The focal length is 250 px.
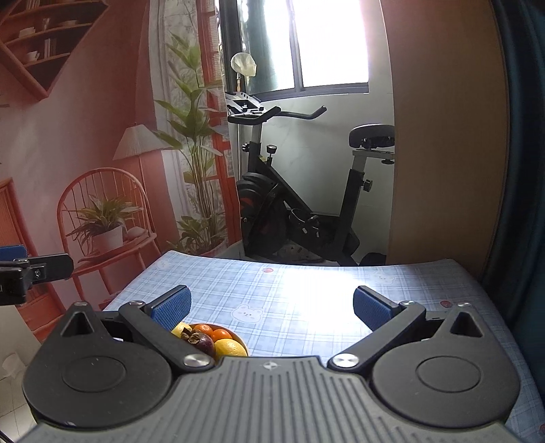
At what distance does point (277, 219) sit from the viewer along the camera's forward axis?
137.4 centimetres

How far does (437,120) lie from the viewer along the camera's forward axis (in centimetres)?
48.6

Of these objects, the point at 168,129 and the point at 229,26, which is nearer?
the point at 168,129

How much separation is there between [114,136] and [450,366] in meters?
1.072

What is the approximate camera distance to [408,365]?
51 millimetres

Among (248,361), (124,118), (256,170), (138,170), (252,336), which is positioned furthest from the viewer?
(256,170)

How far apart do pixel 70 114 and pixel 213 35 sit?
2.624ft

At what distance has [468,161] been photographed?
0.464 meters

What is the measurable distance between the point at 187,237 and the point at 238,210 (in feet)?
1.099

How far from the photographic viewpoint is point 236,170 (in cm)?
148.3

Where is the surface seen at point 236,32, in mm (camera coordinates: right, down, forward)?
(-242, -1494, 1558)

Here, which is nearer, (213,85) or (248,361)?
(248,361)

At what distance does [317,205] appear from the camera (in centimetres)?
151.6

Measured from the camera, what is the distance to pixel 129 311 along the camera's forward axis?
0.078 metres

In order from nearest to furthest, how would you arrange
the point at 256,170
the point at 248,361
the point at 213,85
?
1. the point at 248,361
2. the point at 213,85
3. the point at 256,170

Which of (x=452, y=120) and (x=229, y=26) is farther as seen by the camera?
(x=229, y=26)

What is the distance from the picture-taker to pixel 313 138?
4.514 ft

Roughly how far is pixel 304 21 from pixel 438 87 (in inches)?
50.05

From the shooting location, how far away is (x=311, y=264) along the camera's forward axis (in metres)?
1.467

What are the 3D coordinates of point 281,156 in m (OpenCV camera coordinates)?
(0.087, -0.433, 1.568)

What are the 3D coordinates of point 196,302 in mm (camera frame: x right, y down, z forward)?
(-160, 172, 546)

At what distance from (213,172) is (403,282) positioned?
3.245ft

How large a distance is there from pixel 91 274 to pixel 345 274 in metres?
0.934
